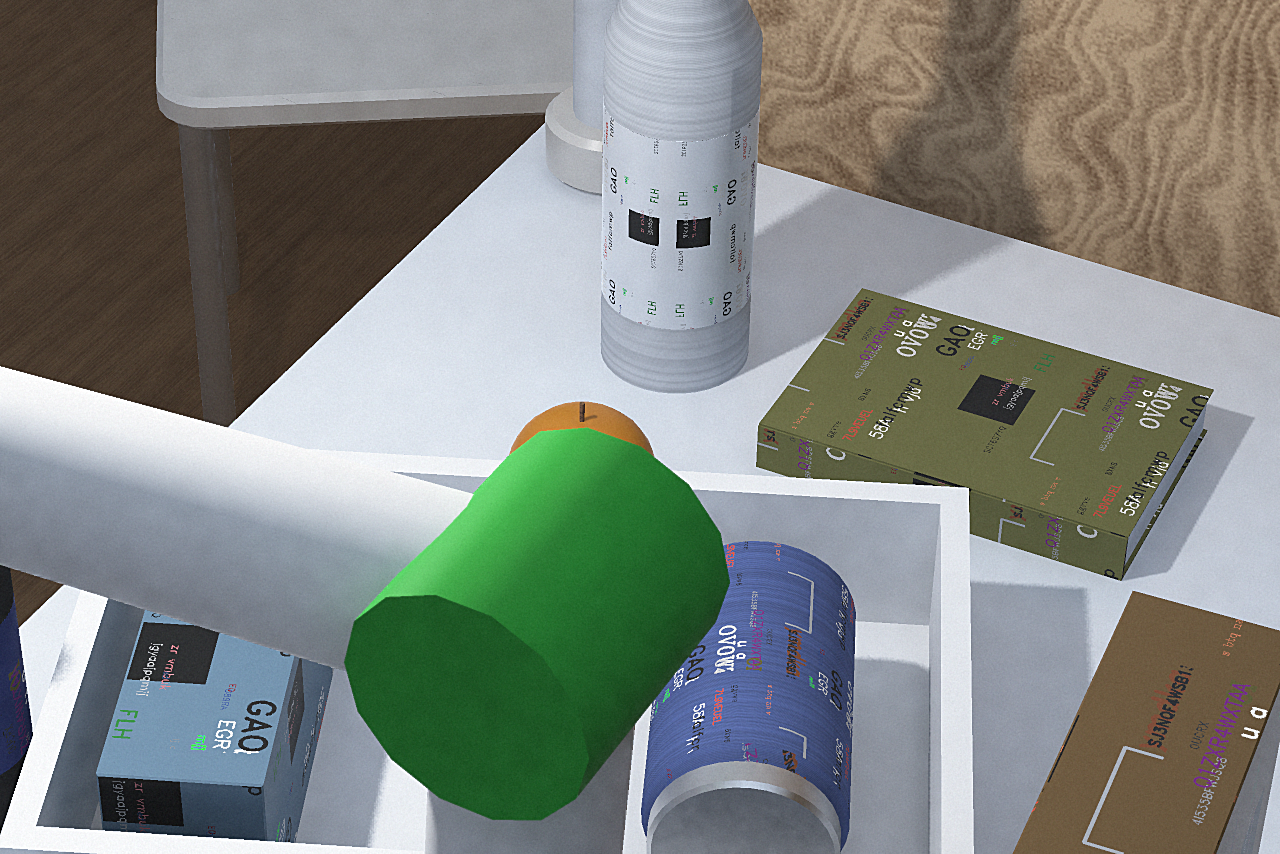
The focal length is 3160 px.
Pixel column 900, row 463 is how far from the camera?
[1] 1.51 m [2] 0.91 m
[1]
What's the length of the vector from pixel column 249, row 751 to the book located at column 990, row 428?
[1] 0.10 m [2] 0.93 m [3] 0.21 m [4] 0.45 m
[4]
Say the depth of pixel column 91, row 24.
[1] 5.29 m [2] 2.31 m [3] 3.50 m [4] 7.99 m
[3]
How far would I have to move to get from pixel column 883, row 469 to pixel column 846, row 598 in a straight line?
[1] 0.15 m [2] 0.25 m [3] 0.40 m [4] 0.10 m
[1]
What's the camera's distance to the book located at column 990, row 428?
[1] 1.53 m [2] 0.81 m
[1]
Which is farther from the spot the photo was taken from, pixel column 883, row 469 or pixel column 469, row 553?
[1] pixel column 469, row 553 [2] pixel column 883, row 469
[2]
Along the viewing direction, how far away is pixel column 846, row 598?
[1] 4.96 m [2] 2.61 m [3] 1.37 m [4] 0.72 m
[3]
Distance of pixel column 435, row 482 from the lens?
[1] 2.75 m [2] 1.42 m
[2]
